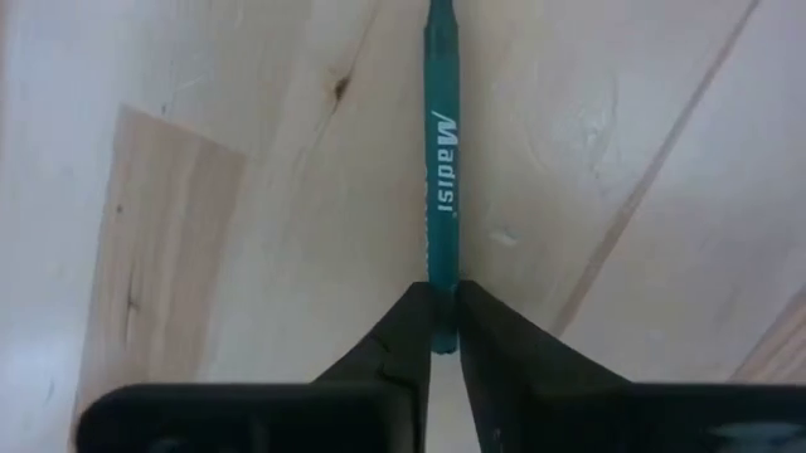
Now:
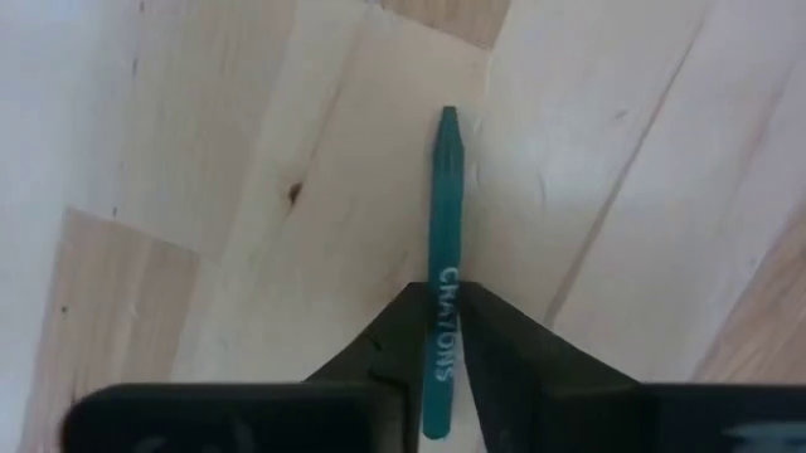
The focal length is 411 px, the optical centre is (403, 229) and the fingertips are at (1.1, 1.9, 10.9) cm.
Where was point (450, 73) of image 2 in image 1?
out of view
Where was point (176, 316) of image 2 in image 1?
[219, 222]
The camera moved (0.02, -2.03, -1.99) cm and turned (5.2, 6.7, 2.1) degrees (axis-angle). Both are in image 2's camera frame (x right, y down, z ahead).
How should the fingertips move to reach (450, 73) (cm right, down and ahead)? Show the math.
In image 1: out of view, so can't triangulate
Depth ≈ 9.7 cm
Right of the camera = (x − centre x) × depth ÷ focal length = (450 − 403) × 9.7 ÷ 411 = 1.1 cm
Down from the camera = (y − centre y) × depth ÷ focal length = (73 − 229) × 9.7 ÷ 411 = -3.7 cm
From the fingertips = (right, down, depth) − fingertips = (1.1, -3.7, 9.7) − (1.1, 1.9, 10.9) = (0.0, -5.6, -1.2) cm
Would closing now pinch that exact spot? no
